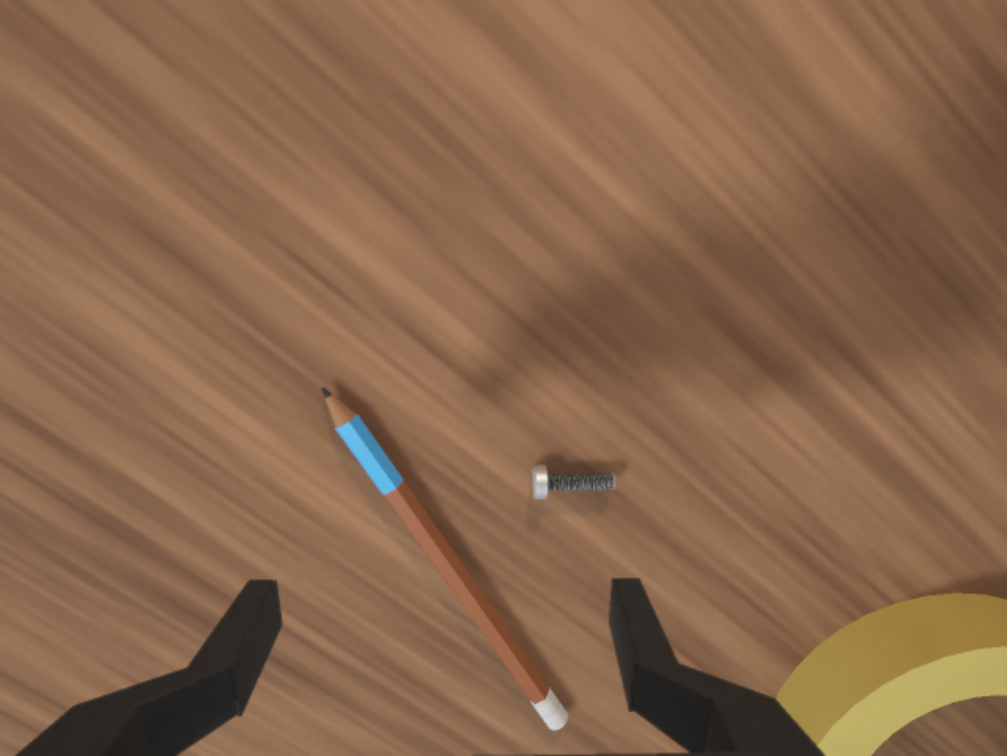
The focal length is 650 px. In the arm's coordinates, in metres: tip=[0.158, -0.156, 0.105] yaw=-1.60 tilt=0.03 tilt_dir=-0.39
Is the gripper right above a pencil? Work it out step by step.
Pencil: at (444, 559)
Spot straight below the gripper: (460, 459)
Error right in the picture ≈ -0.005 m
Error up in the picture ≈ -0.029 m
Picture right, in the arm's axes = (cos(yaw), sin(yaw)) = (cos(-1.60), sin(-1.60)) = (-0.029, -1.000)
Picture up, in the arm's axes = (-sin(yaw), cos(yaw)) = (1.000, -0.029)
Move = error right × picture right + error up × picture up = -0.005 × (-0.029, -1.000) + (-0.029) × (1.000, -0.029) = (-0.029, 0.006) m
Target = tip + move = (0.158, -0.156) + (-0.029, 0.006) = (0.129, -0.150) m
Distance to move = √((-0.029)² + 0.006²) = 0.030 m
Lined up (within 0.02 m)? 0.030 ≥ 0.02, so no
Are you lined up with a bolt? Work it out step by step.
Bolt: at (568, 482)
Spot straight below the gripper: (460, 459)
Error right in the picture ≈ 0.030 m
Error up in the picture ≈ -0.005 m
Picture right, in the arm's axes = (cos(yaw), sin(yaw)) = (cos(-1.60), sin(-1.60)) = (-0.029, -1.000)
Picture up, in the arm's axes = (-sin(yaw), cos(yaw)) = (1.000, -0.029)
Move = error right × picture right + error up × picture up = 0.030 × (-0.029, -1.000) + (-0.005) × (1.000, -0.029) = (-0.006, -0.030) m
Target = tip + move = (0.158, -0.156) + (-0.006, -0.030) = (0.152, -0.186) m
Distance to move = √((-0.006)² + (-0.030)²) = 0.031 m
Lined up (within 0.02 m)? 0.031 ≥ 0.02, so no
